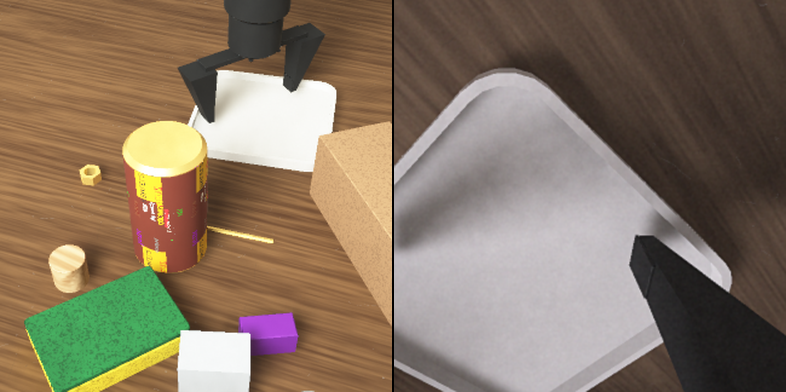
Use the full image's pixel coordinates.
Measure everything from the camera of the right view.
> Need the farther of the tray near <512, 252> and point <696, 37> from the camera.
tray near <512, 252>
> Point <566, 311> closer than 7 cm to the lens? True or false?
false
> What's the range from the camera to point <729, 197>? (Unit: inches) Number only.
6.3
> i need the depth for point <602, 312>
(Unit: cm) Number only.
17.7
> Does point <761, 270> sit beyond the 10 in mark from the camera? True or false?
false
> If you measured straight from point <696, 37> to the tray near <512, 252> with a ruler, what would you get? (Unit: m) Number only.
0.112
